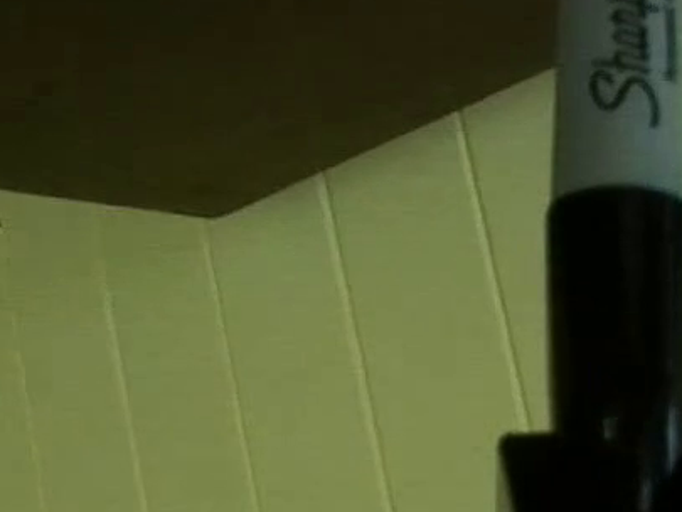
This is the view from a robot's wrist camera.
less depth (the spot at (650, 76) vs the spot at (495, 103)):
the spot at (650, 76)
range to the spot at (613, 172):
16.8 cm
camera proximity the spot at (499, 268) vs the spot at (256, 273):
the spot at (499, 268)
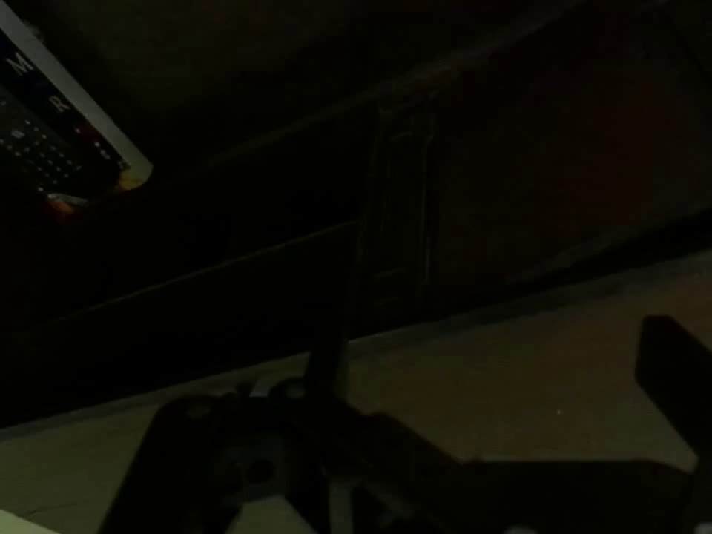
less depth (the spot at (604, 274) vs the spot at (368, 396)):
the spot at (604, 274)
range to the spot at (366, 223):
35.4 cm
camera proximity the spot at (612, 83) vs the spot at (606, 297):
the spot at (606, 297)
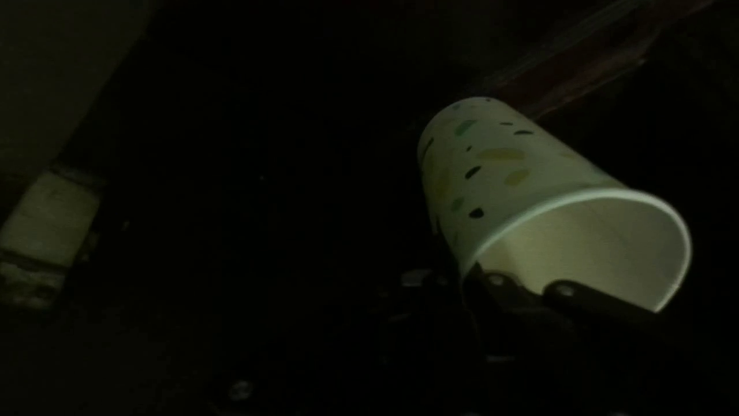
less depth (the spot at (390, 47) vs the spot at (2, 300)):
the spot at (2, 300)
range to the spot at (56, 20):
19.7 cm
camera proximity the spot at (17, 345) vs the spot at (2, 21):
the spot at (17, 345)
